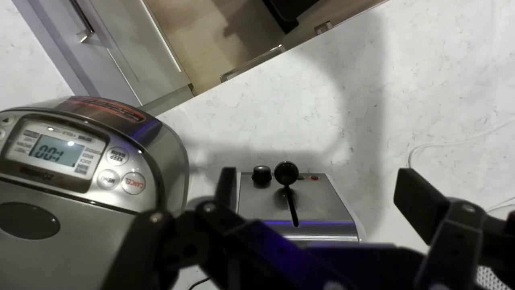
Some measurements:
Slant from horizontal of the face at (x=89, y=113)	89°
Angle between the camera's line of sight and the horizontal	73°
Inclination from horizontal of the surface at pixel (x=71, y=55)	82°
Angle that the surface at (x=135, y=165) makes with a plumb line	38°
